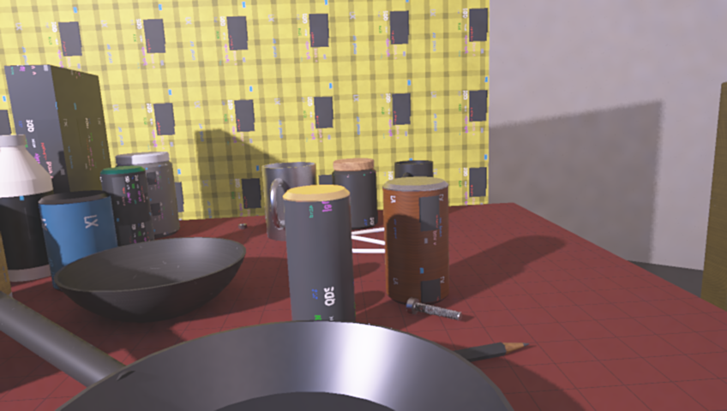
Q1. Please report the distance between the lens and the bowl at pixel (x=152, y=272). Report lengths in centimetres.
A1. Roughly 56.8 cm.

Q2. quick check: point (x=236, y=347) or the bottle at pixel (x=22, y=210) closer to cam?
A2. Point (x=236, y=347).

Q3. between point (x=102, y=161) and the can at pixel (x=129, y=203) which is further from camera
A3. Point (x=102, y=161).

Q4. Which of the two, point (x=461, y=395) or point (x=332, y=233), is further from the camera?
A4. Point (x=332, y=233).

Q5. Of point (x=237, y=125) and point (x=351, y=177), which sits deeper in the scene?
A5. Point (x=237, y=125).

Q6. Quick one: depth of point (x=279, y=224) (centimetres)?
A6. Roughly 72.6 cm.

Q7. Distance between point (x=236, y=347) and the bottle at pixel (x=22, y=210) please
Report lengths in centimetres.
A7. Roughly 43.4 cm.

